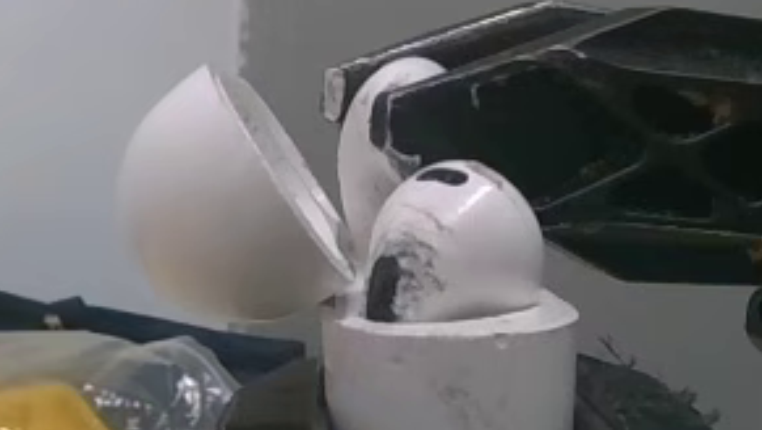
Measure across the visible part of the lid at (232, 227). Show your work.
Actual size ≈ 2.2 cm
Opposite edges: (150, 111), (292, 312)
Size in pixels = √((292 − 150)² + (312 − 111)²) = 246 px
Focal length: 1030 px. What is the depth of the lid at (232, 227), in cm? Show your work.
Depth = focal length × actual size ÷ size in pixels = 1030 × 2.2 ÷ 246 = 9.2 cm
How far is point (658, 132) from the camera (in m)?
0.097
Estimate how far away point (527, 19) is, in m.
0.103
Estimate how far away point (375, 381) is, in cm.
7.8
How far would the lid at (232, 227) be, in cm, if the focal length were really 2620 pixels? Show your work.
Depth = focal length × actual size ÷ size in pixels = 2620 × 2.2 ÷ 246 = 23.4 cm
